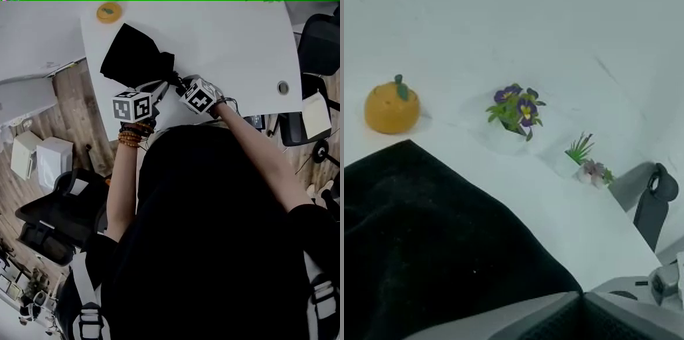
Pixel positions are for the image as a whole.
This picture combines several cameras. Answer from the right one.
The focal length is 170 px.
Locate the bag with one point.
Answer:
[396,248]

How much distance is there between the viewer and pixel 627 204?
2.938ft

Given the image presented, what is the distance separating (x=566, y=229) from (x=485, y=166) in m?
0.213

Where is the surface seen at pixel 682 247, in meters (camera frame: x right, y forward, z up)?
(2.217, 1.481, -0.996)

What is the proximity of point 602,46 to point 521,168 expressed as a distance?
362 millimetres

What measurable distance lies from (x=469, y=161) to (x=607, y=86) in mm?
404

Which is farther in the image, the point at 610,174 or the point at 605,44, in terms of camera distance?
the point at 610,174

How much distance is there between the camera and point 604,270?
0.291m

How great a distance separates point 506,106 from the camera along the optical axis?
0.372 metres

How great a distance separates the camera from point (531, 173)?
1.495ft

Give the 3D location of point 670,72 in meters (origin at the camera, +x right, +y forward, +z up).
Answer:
(0.468, 0.409, 0.360)

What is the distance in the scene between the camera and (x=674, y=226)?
141.8cm

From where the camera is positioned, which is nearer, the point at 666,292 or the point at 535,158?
the point at 666,292

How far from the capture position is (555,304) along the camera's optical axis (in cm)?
7.8

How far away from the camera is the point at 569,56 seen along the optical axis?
378 mm

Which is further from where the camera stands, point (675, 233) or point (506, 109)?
point (675, 233)

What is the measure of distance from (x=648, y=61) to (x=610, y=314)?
0.613 metres

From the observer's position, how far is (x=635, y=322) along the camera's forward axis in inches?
1.72
